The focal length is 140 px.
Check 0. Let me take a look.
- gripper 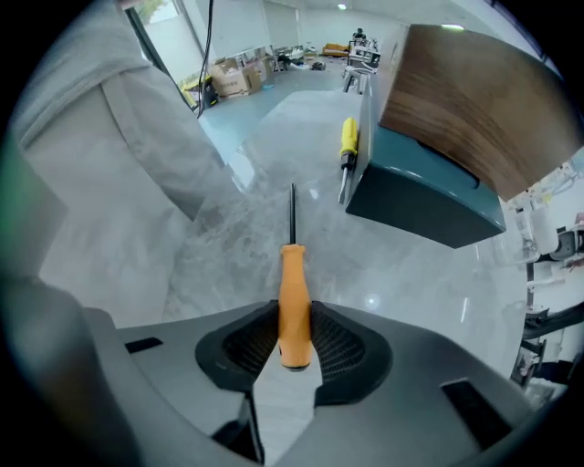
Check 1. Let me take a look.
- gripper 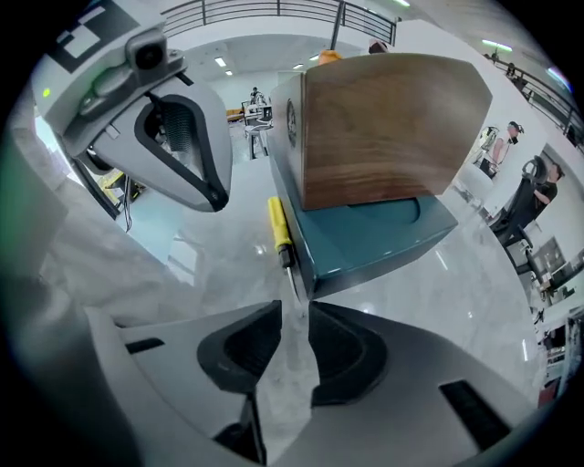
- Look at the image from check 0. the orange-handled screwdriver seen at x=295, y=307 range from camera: 10.5 cm.
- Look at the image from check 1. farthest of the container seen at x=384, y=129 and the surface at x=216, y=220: The surface at x=216, y=220.
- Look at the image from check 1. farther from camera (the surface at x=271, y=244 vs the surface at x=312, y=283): The surface at x=271, y=244.
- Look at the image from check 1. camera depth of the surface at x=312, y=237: 7.7 cm.
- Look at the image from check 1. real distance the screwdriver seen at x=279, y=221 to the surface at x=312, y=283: 8.7 cm.
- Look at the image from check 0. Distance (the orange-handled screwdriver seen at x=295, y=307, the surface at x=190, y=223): 15.9 cm.
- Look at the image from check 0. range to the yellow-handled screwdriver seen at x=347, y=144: 14.0 cm.
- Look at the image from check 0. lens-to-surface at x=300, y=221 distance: 13.8 cm.
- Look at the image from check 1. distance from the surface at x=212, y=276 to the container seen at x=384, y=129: 18.2 cm.
